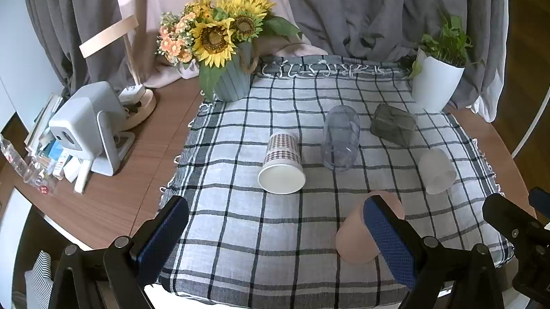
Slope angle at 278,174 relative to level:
82°
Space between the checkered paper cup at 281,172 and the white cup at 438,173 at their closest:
21 cm
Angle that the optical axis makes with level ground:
50°
